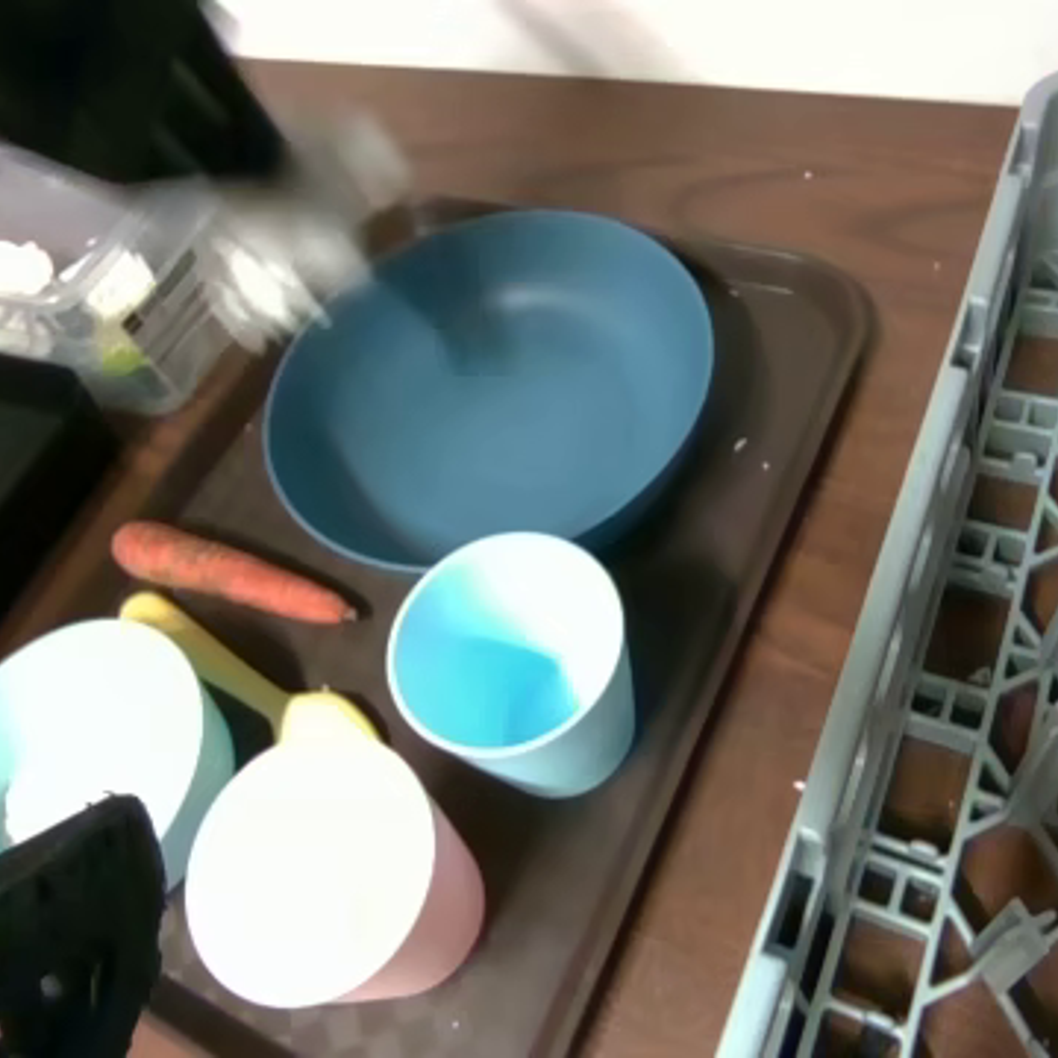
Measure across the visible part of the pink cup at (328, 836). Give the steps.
Actual size ~ 7.5 cm
Edge pixels: (319, 737), (344, 1000)
Size in the image = sqrt((344 - 319)**2 + (1000 - 737)**2) = 264 px
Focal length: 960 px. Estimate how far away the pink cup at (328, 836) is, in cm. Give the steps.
Distance from the camera = focal length * actual size / size in the image = 960 * 7.5 / 264 = 27.3 cm
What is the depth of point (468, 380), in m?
0.47
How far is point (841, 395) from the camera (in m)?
0.43
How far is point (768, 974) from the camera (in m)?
0.23
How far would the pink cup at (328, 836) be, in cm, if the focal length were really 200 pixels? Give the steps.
Distance from the camera = focal length * actual size / size in the image = 200 * 7.5 / 264 = 5.7 cm
